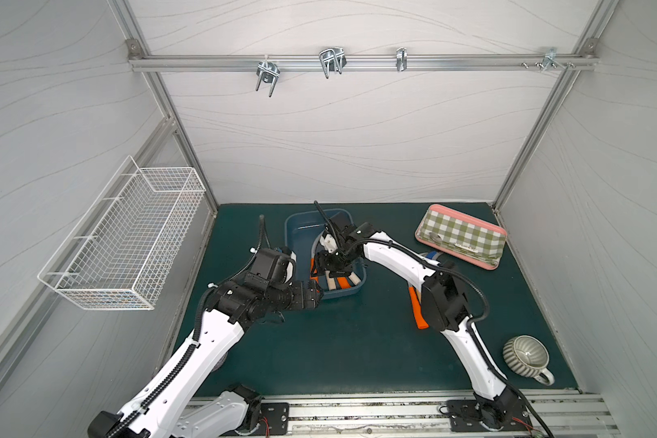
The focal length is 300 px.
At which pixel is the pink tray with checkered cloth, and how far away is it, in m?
(464, 236), 1.132 m
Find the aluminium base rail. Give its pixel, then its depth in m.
(464, 414), 0.751 m
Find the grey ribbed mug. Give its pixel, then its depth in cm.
(527, 355), 84.9 cm
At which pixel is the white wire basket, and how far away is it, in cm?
(119, 253), 69.0 cm
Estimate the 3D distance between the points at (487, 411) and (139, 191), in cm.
99.0
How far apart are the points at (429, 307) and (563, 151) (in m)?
0.711
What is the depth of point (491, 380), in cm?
64.6
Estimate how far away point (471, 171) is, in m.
1.173
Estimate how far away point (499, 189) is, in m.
1.226
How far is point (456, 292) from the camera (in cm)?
61.7
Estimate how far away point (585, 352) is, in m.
0.835
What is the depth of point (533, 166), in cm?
107.2
